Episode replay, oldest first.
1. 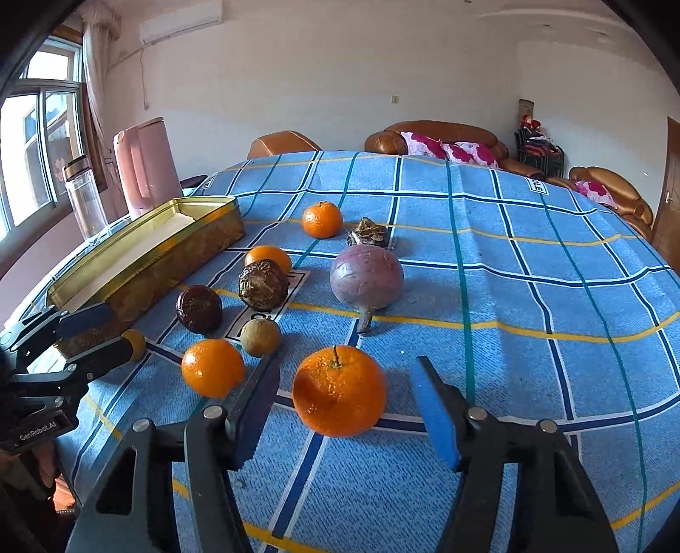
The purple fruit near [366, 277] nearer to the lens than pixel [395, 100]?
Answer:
yes
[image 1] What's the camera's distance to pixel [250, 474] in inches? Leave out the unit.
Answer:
4.1
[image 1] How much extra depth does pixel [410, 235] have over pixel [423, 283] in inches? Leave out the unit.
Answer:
2.8
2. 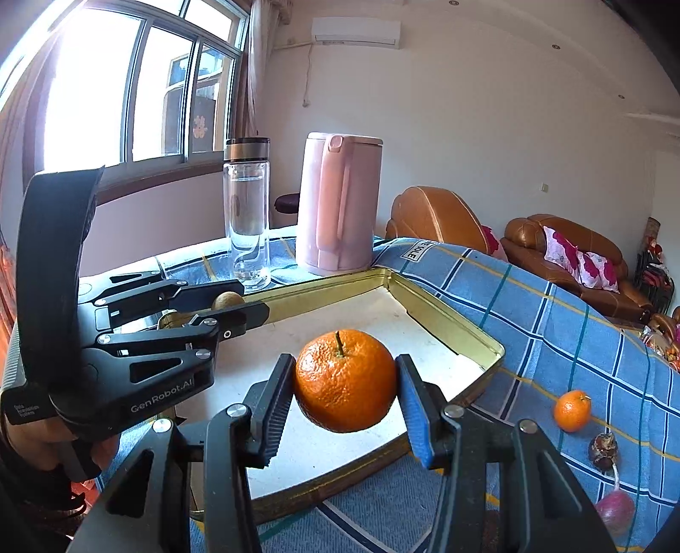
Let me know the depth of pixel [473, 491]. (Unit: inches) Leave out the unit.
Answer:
1.6
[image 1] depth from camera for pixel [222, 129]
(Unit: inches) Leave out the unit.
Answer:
74.6
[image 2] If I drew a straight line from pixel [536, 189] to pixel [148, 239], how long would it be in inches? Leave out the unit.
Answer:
129.5
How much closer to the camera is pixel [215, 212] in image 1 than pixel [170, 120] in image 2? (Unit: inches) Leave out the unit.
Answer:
33.0
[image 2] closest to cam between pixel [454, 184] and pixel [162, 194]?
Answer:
pixel [162, 194]
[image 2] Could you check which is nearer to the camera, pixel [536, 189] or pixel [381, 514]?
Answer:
pixel [381, 514]
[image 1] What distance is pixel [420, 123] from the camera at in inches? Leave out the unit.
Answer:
91.1
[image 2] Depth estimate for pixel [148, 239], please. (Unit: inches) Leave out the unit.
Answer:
43.5
